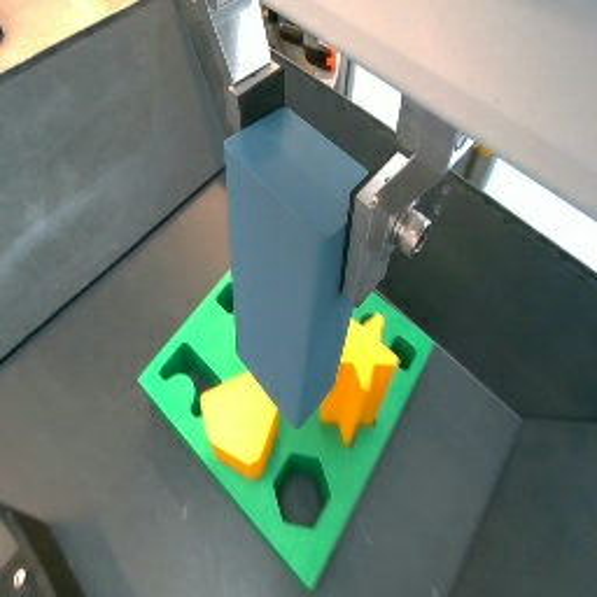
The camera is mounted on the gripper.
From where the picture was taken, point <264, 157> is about five inches away.
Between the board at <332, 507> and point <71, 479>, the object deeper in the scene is point <71, 479>.
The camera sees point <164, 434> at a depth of sixteen inches.
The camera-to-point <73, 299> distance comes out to nineteen inches.
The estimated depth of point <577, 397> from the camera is fifteen inches.
